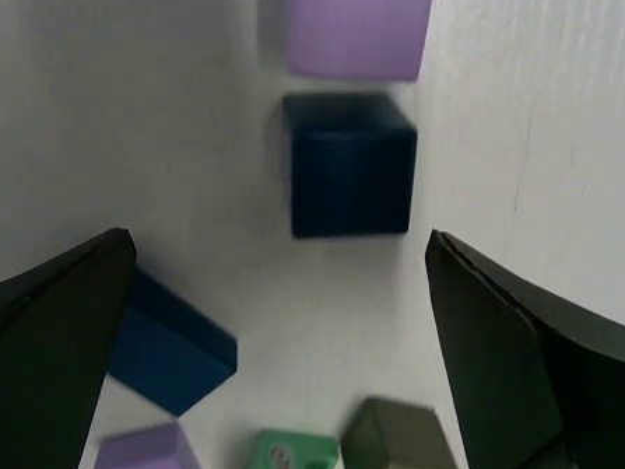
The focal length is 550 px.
### In a top-to-bottom list of what's in the photo, would the blue brick @ [169, 349] be placed after the dark blue cube @ [348, 164]?
yes

### If a horizontal line swept down the image from its top edge, which would it touch first, the blue brick @ [169, 349] or the olive block @ [403, 454]?
the blue brick

### Would a small rightward step of the gripper, as seen by the wrist camera, shrink its side-to-side gap to the olive block @ [403, 454]?
yes

### To bring the olive block @ [403, 454] toward the blue brick @ [169, 349], should the gripper drag it leftward in the image?
yes

### Picture this frame reflected across its vertical center line. On which side of the dark blue cube @ [348, 164], right or left, does the smaller lilac cube @ [147, 468] land?
right

### Mirror the photo across its vertical centre line. From the smaller lilac cube @ [147, 468], which way is the dark blue cube @ [348, 164] now, right or left?
left

